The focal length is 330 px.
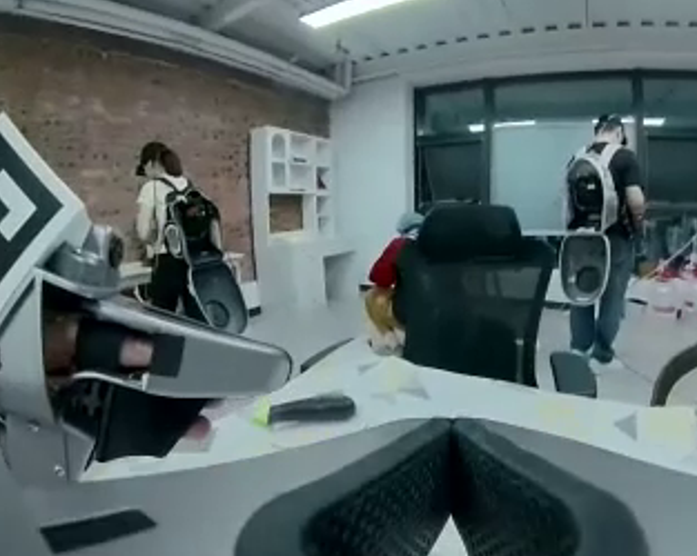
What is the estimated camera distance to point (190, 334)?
16.0 cm

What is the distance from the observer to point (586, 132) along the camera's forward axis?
2.702 meters

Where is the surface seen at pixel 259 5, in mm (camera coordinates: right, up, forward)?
(-837, 2088, 2275)

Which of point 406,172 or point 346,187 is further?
point 346,187

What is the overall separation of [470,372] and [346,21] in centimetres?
331.0

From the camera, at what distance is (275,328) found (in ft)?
10.645

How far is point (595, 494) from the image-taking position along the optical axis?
0.052 metres

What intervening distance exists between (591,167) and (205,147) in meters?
3.210

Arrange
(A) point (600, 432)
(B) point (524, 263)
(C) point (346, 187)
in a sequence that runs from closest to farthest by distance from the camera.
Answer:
1. (A) point (600, 432)
2. (B) point (524, 263)
3. (C) point (346, 187)

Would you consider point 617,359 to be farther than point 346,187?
No

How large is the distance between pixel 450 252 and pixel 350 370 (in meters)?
0.529

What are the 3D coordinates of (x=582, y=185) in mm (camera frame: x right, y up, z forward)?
(1295, 527, 1544)

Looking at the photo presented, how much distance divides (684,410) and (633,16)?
3491mm

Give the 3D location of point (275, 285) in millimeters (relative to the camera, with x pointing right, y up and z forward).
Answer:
(-747, -81, 3547)

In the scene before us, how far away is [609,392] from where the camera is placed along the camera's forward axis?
1.486 meters

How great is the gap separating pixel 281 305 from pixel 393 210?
5.342 ft

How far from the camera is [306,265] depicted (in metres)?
3.429

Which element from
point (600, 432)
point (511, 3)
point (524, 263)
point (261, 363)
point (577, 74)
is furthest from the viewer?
point (577, 74)

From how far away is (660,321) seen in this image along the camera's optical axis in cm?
203.4

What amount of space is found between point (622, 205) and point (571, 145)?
188.7 centimetres

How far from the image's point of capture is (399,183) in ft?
12.421

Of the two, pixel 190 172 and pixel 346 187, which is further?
pixel 346 187

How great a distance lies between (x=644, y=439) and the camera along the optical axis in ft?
1.117
